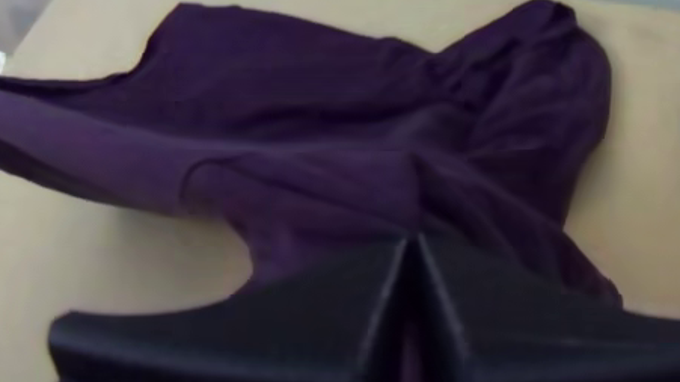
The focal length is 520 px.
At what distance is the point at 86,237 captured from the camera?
20.22 inches

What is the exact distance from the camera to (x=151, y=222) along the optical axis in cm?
49.8

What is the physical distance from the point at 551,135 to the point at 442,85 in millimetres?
111

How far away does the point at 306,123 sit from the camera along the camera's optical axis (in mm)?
478

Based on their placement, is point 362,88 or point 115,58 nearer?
point 362,88

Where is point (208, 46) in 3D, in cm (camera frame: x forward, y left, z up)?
(56.2, 15.3, 15.9)

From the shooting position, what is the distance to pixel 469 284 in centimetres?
6.6

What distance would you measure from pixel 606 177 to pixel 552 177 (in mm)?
53

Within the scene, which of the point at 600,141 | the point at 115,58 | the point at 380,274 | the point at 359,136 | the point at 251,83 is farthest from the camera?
the point at 115,58

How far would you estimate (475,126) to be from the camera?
41.9cm

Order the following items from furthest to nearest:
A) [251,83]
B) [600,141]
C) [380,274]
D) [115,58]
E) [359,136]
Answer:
[115,58] > [251,83] > [359,136] > [600,141] > [380,274]

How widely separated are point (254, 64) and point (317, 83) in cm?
8.4

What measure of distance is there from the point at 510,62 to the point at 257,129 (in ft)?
0.80

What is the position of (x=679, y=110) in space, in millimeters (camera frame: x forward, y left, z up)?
(391, -304, 64)

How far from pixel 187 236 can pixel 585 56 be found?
0.40 metres

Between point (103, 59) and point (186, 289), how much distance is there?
1.190 feet

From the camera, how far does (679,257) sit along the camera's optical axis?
13.56 inches

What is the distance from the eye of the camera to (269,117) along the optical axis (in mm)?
488

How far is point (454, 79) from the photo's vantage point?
44.8 cm

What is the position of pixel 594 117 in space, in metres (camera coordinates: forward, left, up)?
(0.395, -0.213, 0.058)

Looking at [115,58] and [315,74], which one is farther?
[115,58]

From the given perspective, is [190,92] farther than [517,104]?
Yes

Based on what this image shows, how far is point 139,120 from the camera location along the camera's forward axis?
0.53 meters
